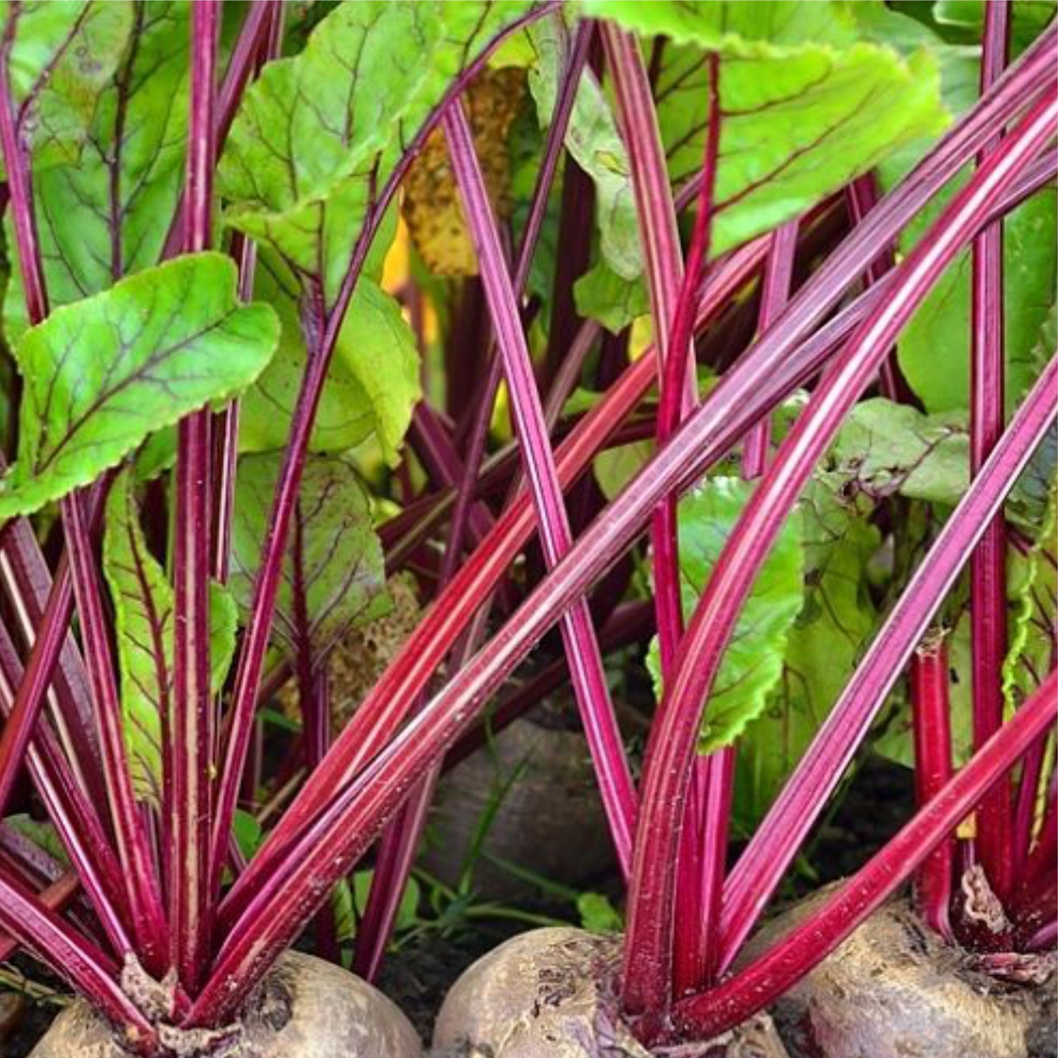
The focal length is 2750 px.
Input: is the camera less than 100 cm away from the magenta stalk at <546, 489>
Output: yes
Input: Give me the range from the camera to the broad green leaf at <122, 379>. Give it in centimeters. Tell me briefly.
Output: Looks like 53.2 cm.
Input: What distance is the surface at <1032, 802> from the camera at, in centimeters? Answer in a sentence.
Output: The surface at <1032, 802> sits about 59.8 cm away.
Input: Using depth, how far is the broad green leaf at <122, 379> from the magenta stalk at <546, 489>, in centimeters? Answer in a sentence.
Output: My estimate is 9.2 cm.
